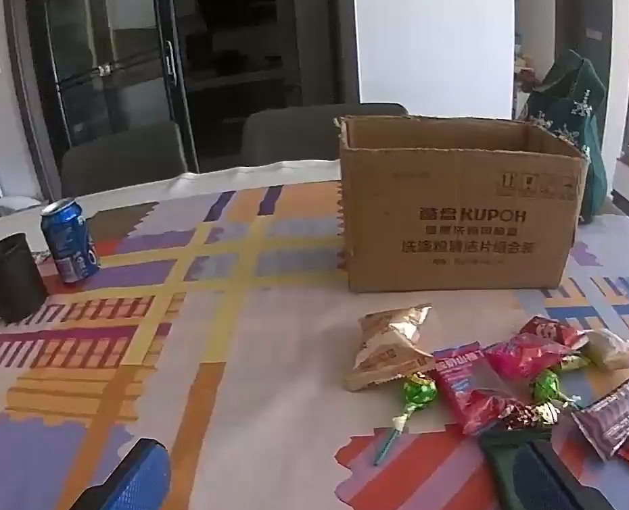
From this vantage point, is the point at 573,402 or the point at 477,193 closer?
the point at 573,402

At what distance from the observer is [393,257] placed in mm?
385

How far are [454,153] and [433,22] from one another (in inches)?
50.72

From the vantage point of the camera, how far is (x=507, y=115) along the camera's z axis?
145.6 centimetres

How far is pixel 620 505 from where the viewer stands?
0.174 metres

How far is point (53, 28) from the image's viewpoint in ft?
4.775

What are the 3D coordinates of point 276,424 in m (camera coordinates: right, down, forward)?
(-0.028, 0.120, 0.277)

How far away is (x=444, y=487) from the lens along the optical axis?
218 mm

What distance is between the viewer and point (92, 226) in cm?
69.4

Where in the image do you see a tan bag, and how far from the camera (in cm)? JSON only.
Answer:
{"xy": [387, 348], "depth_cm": 29.5}

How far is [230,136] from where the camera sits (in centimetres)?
348.2

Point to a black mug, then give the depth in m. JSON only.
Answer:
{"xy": [8, 277], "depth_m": 0.424}

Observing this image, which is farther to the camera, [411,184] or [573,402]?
[411,184]

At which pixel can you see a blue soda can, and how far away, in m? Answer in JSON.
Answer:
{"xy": [69, 240], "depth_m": 0.472}

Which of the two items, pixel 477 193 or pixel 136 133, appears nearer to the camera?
pixel 477 193

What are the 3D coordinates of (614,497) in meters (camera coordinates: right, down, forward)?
(0.195, 0.149, 0.181)

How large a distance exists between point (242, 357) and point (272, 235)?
23.3cm

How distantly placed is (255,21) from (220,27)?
324mm

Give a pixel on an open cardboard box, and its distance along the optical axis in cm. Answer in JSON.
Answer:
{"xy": [458, 203], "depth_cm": 35.0}

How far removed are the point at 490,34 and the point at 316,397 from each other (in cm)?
152.5

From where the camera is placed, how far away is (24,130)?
1583mm
